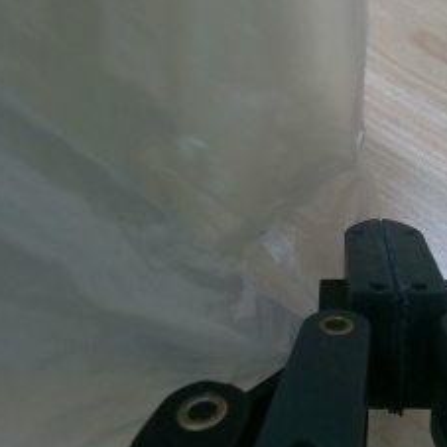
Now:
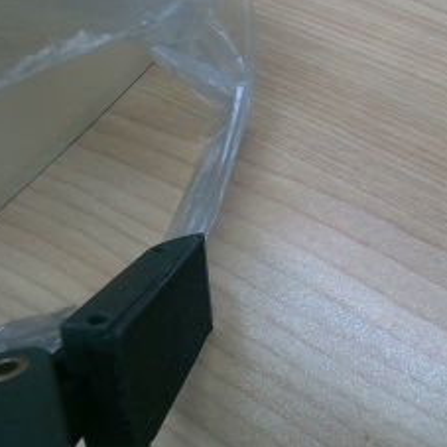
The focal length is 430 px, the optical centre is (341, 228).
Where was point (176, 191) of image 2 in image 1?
hidden
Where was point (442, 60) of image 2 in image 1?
out of view
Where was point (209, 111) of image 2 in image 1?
hidden
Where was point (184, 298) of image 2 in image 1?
on the gripper
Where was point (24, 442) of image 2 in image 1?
on the gripper
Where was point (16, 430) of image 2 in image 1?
on the gripper
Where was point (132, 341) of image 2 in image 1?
on the gripper
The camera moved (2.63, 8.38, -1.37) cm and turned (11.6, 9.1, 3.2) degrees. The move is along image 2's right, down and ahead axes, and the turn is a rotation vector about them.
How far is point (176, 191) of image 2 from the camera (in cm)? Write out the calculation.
Same point in image 1: hidden, so can't triangulate
Depth ≈ 12.3 cm
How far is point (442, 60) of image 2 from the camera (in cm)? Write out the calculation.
Same point in image 1: out of view, so can't triangulate
Depth ≈ 14.2 cm
